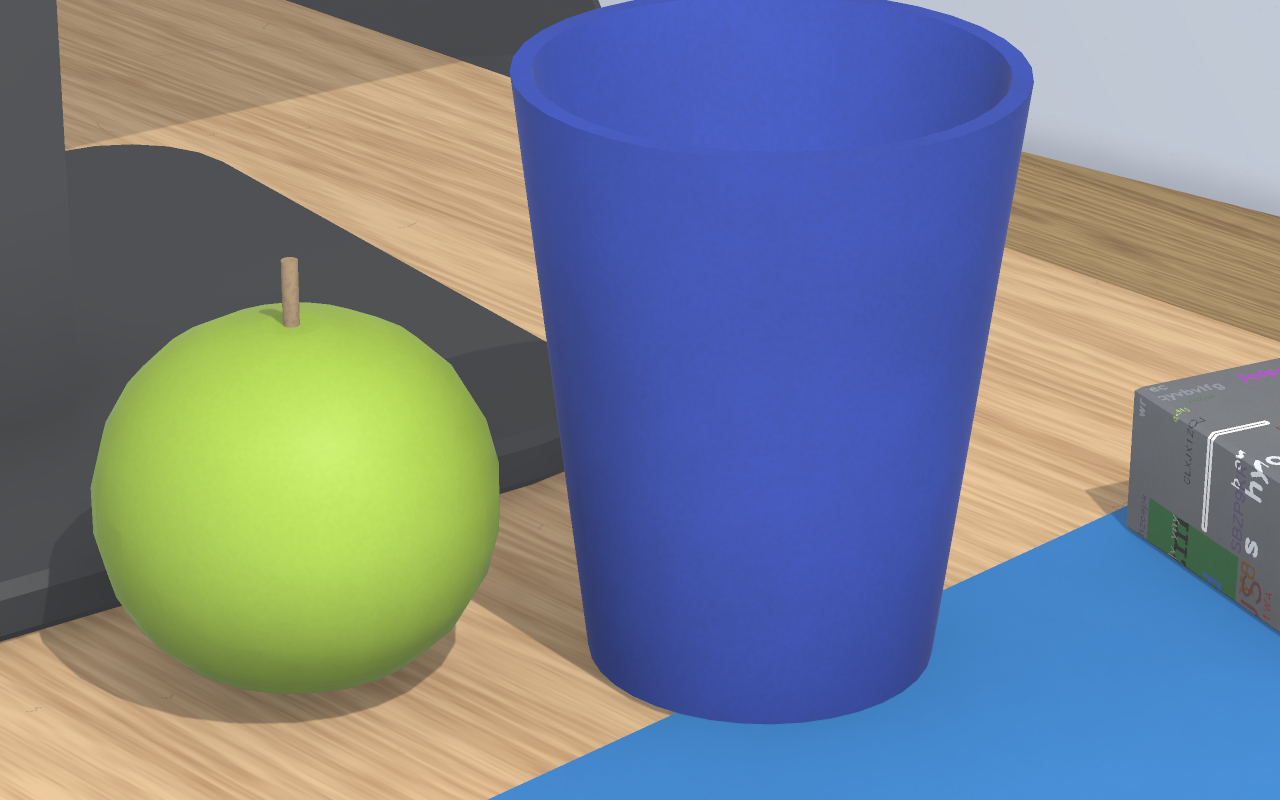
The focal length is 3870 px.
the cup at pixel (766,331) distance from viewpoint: 53.9 cm
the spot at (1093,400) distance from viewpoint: 68.5 cm
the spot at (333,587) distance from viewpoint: 55.3 cm
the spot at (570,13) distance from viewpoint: 239.7 cm
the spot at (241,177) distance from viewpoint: 75.7 cm
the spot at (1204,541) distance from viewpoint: 61.4 cm
